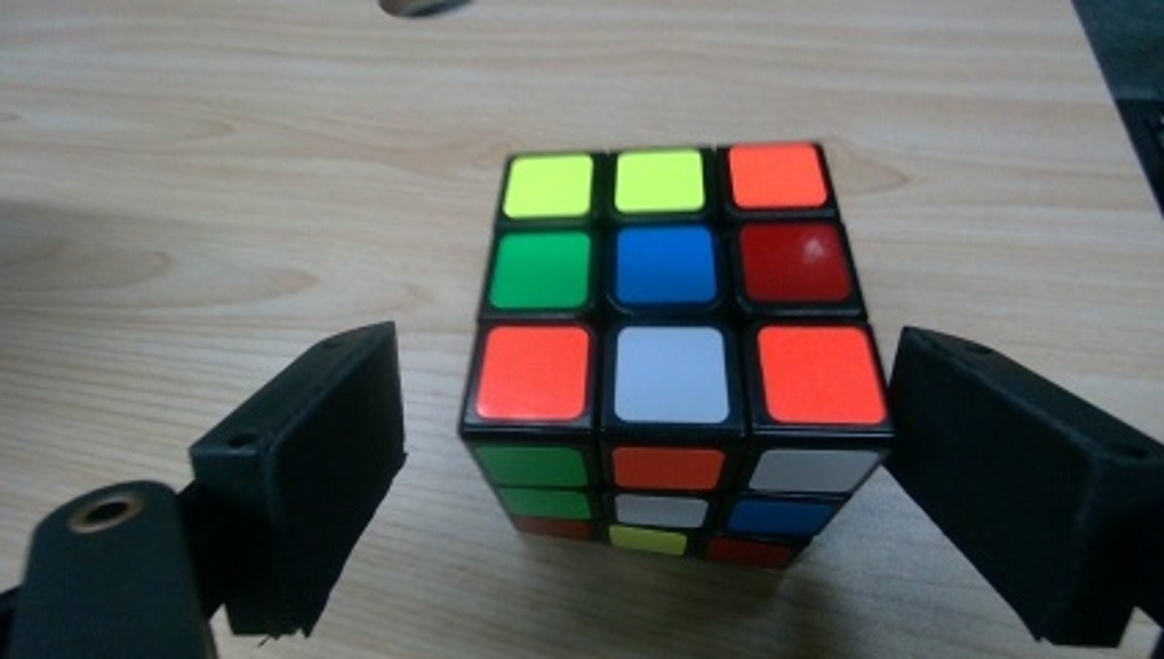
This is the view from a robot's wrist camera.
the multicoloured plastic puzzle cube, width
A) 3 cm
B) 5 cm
B

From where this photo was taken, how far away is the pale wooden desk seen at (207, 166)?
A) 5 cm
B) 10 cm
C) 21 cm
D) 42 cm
C

